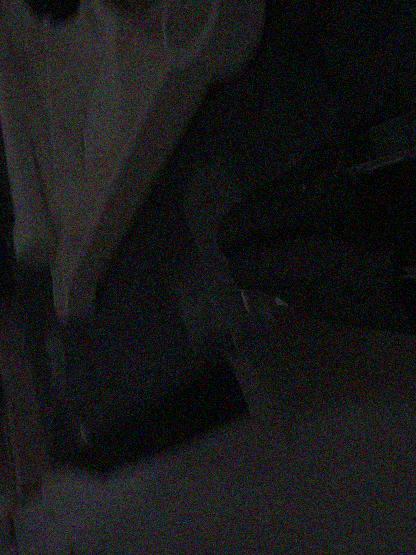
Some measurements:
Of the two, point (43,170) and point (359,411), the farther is point (359,411).
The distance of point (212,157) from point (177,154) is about 1.6 inches.
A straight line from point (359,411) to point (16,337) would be 37.9 inches long.
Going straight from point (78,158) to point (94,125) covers 1.9 inches.
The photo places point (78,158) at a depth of 15.8 inches.
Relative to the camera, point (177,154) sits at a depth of 10.3 inches.
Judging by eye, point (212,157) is 9.1 inches from the camera.
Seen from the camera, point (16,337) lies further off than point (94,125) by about 26.7 inches.
